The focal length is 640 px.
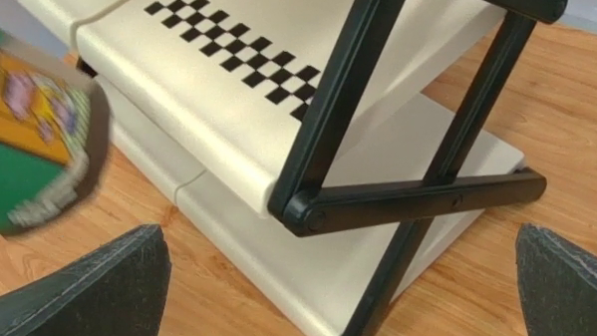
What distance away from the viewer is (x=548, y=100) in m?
0.635

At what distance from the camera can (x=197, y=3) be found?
1.548 feet

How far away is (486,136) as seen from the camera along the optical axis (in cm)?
58.9

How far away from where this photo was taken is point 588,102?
2.037ft

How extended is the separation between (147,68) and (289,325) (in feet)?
0.813

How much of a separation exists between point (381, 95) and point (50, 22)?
290 mm

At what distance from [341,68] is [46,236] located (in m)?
0.466

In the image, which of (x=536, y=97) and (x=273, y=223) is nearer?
(x=273, y=223)

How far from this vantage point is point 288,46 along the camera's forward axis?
0.422m

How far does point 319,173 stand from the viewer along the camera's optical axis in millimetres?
347

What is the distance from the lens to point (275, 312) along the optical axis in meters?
0.558

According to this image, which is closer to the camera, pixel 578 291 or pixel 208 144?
pixel 578 291

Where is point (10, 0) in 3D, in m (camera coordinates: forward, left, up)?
(0.812, 0.353, 0.207)

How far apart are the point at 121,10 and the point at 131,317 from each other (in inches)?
15.72

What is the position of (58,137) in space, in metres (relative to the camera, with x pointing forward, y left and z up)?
(0.349, 0.126, 0.016)

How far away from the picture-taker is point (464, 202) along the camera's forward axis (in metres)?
0.464

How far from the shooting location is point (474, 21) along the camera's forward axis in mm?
397

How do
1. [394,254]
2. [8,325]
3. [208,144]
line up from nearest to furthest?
[8,325], [208,144], [394,254]

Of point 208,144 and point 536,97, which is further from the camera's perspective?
point 536,97

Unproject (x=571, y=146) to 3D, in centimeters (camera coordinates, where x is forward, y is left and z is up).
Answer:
(59.3, -26.0, 2.1)

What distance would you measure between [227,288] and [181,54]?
0.778 ft

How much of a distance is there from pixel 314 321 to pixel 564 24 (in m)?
0.439

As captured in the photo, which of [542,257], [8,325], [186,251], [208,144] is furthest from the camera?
[186,251]
